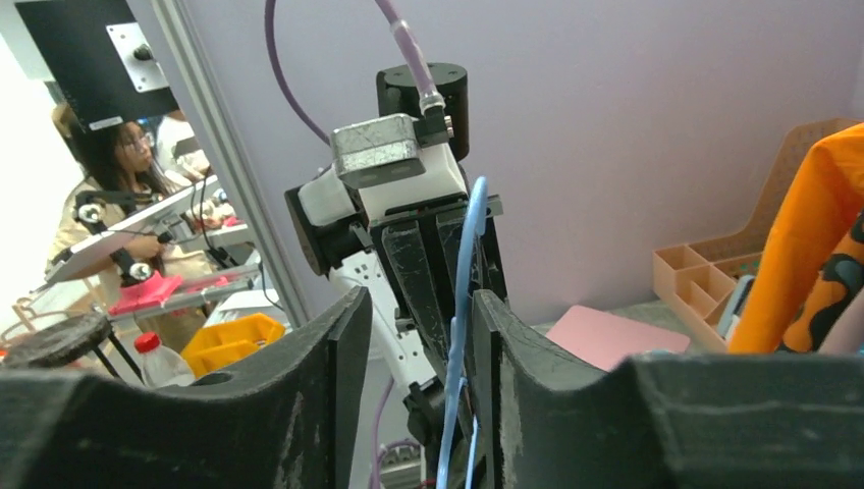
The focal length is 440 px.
Query: Robot, how far are your fingertips from the bright orange garment at 823,203?
Result: Around 16.7 in, I'd say.
